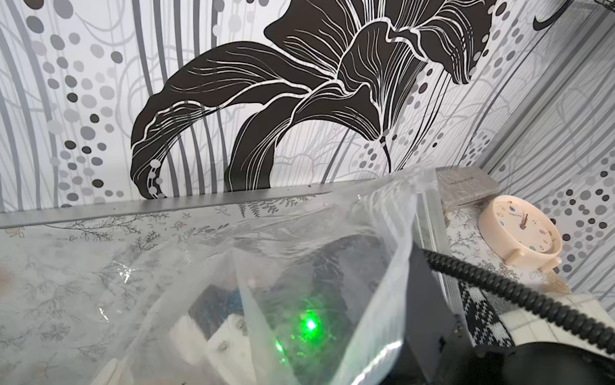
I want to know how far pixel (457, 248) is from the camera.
548 mm.
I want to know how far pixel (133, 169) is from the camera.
423 mm.
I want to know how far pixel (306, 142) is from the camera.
516 mm.
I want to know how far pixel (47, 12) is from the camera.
298 mm.
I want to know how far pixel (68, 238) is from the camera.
368 mm.
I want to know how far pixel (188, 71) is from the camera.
380 mm.
